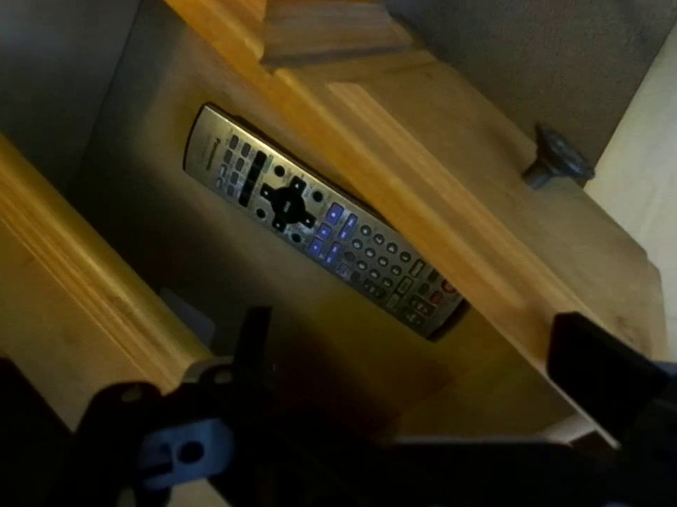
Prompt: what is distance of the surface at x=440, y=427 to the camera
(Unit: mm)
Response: 295 millimetres

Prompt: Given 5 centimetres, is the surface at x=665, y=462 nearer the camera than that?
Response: nope

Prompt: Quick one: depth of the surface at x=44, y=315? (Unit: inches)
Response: 8.8 inches

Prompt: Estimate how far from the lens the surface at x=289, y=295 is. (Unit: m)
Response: 0.365 metres

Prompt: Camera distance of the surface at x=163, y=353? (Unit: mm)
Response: 201 millimetres

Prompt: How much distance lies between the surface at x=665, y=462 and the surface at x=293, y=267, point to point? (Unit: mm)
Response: 285 millimetres

